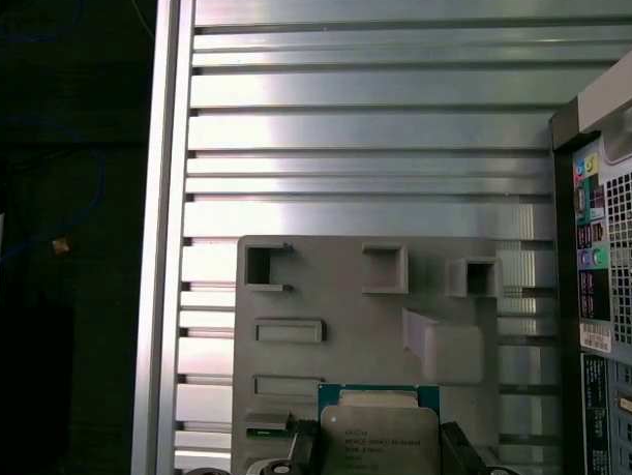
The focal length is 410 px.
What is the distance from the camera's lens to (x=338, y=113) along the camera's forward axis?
365 millimetres

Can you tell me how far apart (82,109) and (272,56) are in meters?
1.167

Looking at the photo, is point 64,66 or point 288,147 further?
point 64,66

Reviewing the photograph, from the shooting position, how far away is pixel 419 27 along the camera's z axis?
0.366 metres

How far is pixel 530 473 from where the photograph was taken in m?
0.319

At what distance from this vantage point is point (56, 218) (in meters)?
1.250

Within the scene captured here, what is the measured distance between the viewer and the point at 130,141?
1.262 metres

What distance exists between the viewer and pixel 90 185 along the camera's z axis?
4.118 feet

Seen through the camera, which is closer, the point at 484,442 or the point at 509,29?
the point at 484,442

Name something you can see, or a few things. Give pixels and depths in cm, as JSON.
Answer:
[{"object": "cpu", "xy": [378, 433], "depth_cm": 13.0}]

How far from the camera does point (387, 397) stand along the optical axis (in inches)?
5.50

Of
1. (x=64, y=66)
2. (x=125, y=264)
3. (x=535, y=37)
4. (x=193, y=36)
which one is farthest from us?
(x=64, y=66)

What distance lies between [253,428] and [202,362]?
74 mm

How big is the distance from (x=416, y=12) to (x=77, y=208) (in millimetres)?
1210

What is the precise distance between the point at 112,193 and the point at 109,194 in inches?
0.40

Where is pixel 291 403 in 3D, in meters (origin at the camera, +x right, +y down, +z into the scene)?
(-0.020, 0.136, 0.334)

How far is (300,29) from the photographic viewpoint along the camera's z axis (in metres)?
0.376

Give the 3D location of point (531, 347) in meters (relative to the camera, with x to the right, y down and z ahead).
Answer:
(0.177, 0.090, 0.330)
